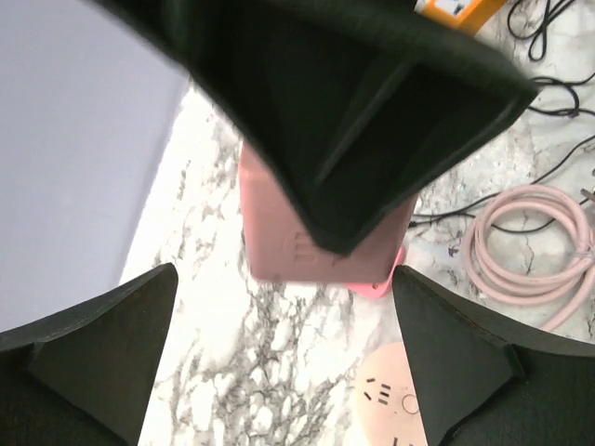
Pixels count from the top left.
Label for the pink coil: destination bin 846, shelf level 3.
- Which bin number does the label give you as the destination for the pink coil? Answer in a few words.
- Bin 846
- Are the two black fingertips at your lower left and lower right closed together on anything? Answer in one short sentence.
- No, those two fingertips are spread apart with an open gap between them.
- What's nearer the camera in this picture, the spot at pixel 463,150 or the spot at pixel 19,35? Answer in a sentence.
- I'd say the spot at pixel 463,150.
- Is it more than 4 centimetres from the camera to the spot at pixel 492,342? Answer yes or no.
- yes
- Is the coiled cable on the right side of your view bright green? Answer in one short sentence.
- No, the coiled cable on the right is pale pink.
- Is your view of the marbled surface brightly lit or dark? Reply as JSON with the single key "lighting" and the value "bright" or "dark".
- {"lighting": "bright"}
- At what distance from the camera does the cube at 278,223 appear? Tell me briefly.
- Roughly 13.1 centimetres from the viewpoint.
